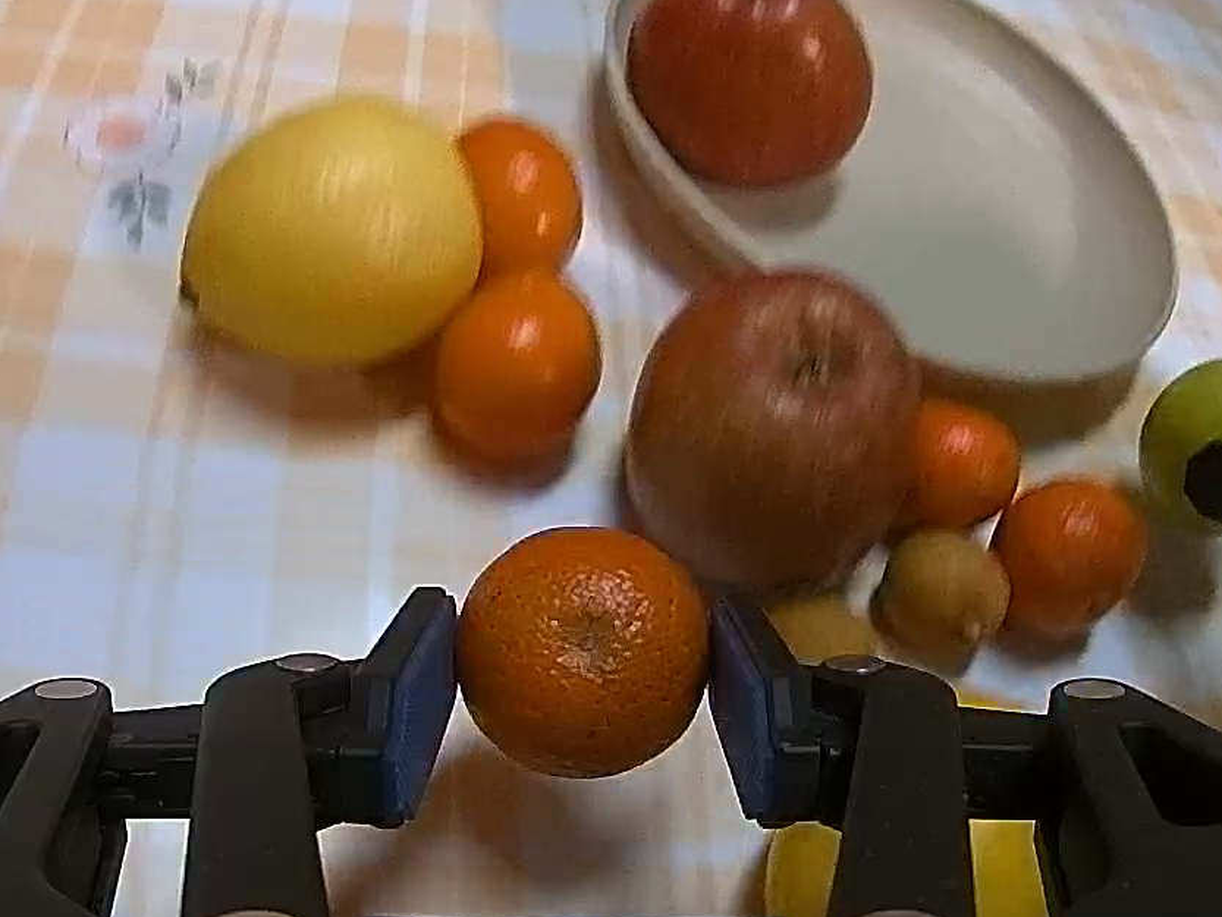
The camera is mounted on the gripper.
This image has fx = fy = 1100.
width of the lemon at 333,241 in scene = 6.1 cm
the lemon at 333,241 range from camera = 20.9 cm
